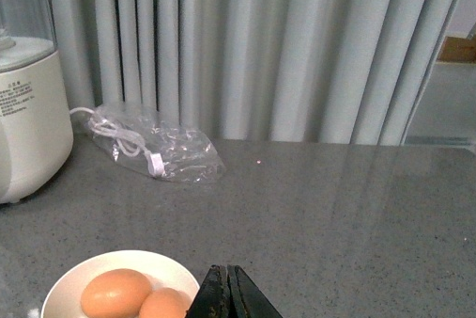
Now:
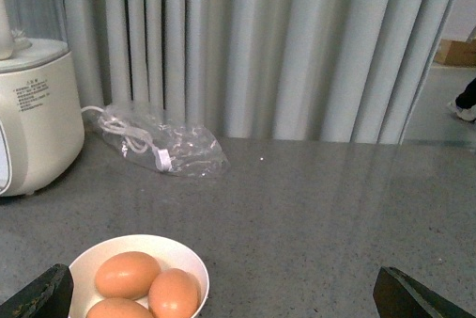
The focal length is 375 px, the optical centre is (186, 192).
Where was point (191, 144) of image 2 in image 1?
[185, 148]
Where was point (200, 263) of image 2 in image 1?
[193, 281]
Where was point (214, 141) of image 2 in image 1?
[209, 144]
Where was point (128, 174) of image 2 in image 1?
[119, 179]
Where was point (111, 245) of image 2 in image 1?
[98, 261]
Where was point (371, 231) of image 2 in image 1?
[374, 241]
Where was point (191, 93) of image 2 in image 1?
[186, 93]
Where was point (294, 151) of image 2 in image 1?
[292, 153]
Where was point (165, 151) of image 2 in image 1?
[158, 155]
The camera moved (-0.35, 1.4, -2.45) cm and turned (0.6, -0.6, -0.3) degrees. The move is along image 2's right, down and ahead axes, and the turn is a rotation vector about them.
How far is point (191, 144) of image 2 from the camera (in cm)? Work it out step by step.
Same point in image 1: (185, 148)
Lens distortion: small
Without the rotation = (185, 148) rotated by (-0.6, 0.6, 0.3) degrees = (189, 152)
Shift in y = 152 - 144 = 8 px, too small to triangulate
Depth by eye ≈ 56.2 cm
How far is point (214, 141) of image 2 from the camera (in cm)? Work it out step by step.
Same point in image 1: (209, 144)
Lens distortion: small
Without the rotation = (209, 144) rotated by (-0.6, 0.6, 0.3) degrees = (213, 148)
Shift in y = 148 - 141 = 7 px, too small to triangulate
Depth by eye ≈ 57.3 cm
